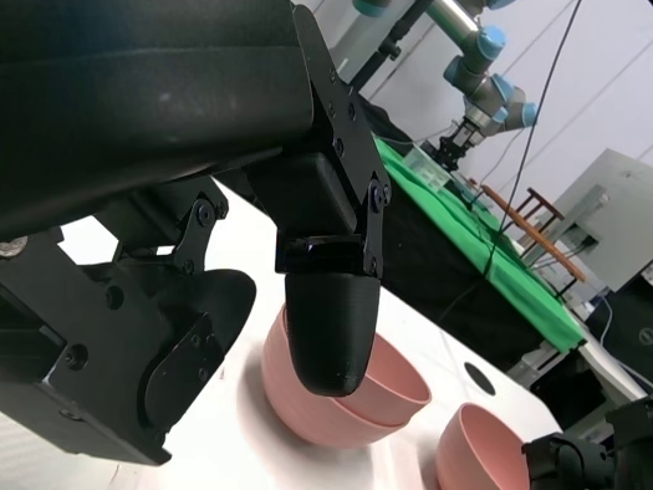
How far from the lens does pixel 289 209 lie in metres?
0.119

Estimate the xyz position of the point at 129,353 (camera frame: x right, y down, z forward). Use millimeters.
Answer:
(-39, 21, 96)

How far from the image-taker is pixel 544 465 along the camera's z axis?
26.2cm

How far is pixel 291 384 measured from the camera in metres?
0.298

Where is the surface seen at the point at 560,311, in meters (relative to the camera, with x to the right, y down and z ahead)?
(0.565, 0.161, 1.187)

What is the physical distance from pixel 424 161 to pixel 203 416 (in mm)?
933

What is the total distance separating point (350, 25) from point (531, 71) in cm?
81.0

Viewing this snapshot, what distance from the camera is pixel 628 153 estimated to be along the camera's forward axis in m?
2.277

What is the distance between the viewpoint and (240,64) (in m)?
0.074

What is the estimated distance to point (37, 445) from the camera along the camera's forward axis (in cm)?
20.8

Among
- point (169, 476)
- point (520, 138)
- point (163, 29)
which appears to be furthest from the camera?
point (520, 138)

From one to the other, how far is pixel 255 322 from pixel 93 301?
1.068 ft

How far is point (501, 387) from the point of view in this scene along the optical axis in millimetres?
730

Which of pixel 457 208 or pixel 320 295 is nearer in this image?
pixel 320 295

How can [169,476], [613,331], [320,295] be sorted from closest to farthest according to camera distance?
[320,295] → [169,476] → [613,331]

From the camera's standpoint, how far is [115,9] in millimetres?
58

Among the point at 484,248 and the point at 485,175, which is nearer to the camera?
the point at 484,248

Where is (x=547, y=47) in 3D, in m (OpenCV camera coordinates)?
(0.926, -0.826, 2.081)

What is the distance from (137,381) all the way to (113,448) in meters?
0.014

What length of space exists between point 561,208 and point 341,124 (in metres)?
1.892

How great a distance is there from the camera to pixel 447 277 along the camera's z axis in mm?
1070

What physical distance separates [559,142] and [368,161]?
94.63 inches
